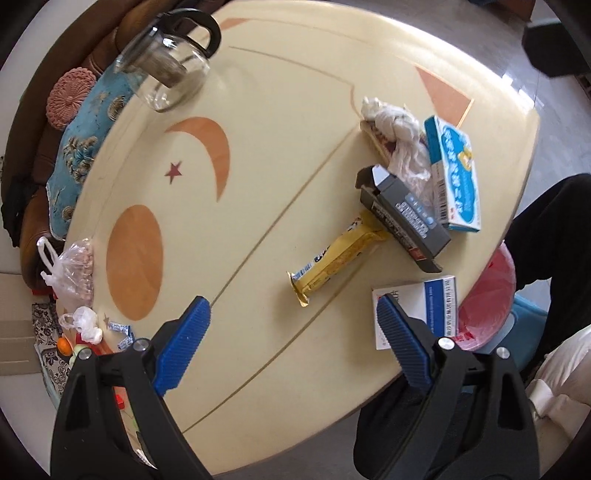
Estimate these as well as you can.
At which pixel can you see a light blue medicine box, and how far away, in centimetres? -> (456, 173), 16.5 centimeters
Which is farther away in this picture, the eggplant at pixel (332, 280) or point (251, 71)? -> no eggplant in view
need distance point (219, 93) to the yellow snack wrapper at pixel (338, 258)
Report lengths in centimetres. -> 31.1 centimeters
How far does the camera sit from point (360, 345)? Report lengths in centimetres. -> 21.2 centimeters
